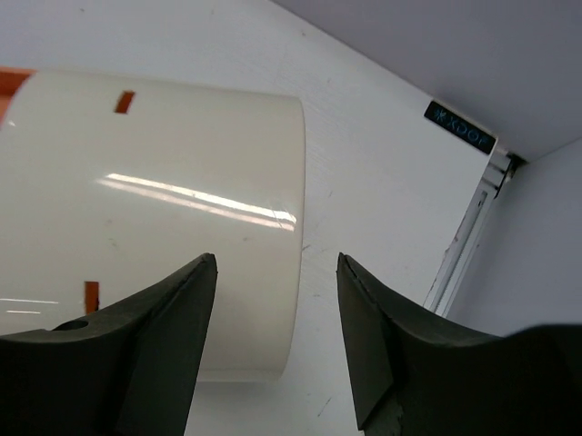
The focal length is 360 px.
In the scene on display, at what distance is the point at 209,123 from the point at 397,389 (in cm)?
17.9

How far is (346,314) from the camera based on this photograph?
128mm

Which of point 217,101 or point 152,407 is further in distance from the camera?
point 217,101

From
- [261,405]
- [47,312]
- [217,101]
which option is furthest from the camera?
[261,405]

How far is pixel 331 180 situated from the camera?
1.540 feet

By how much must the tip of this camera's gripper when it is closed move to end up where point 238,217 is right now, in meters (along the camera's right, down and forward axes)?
(-0.022, -0.020, 0.043)

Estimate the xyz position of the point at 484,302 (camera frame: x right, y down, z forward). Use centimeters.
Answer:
(24.1, 9.9, 44.1)

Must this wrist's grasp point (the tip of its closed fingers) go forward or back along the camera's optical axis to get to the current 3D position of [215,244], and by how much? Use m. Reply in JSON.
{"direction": "forward", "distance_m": 0.040}

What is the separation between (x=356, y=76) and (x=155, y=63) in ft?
0.912

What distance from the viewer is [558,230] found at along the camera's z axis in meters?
0.392

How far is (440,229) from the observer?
1.553 feet

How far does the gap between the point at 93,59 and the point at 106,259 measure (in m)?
0.404

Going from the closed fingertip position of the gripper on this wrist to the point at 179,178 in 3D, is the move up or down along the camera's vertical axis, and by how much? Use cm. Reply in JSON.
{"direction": "up", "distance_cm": 4.1}

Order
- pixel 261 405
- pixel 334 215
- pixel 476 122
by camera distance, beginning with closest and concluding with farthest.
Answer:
pixel 261 405 → pixel 334 215 → pixel 476 122

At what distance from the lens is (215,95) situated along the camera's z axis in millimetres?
228

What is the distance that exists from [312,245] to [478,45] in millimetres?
309

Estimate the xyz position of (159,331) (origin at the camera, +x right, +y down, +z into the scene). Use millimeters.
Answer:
(-32, 26, 87)

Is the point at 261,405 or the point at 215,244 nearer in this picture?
the point at 215,244

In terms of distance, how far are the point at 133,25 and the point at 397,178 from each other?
41.8 centimetres

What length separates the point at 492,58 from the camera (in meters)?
0.420

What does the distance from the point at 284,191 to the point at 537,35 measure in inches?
14.38

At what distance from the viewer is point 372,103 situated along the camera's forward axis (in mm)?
501

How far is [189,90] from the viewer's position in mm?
229

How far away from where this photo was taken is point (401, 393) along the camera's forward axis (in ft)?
0.221

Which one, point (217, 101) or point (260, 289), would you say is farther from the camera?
point (217, 101)

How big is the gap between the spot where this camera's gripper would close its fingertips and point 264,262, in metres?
0.044

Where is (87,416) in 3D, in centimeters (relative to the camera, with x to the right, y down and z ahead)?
(-3.6, 3.4, 6.2)
